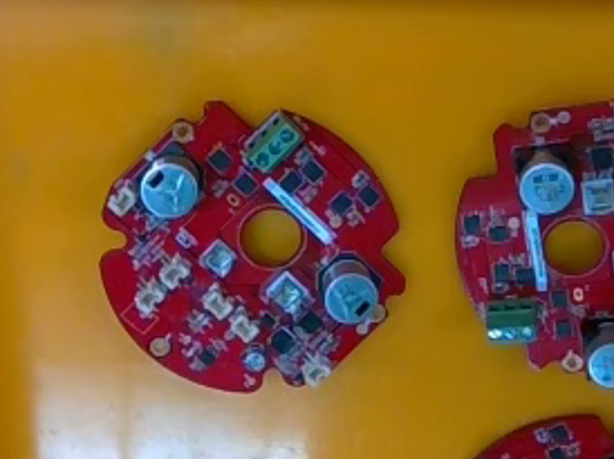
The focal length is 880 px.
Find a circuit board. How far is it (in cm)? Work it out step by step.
Position in the image: (182, 276)
Opposite edges: (148, 351), (351, 148)
Apparent span = √((351 − 148)² + (351 − 148)²) = 287 px
Real span ≈ 9.1 cm
Depth = focal length × real span / apparent span = 880 × 9.1 / 287 = 27.9 cm
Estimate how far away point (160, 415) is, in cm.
30.5
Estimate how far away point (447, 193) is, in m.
0.278
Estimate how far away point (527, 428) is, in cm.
30.8
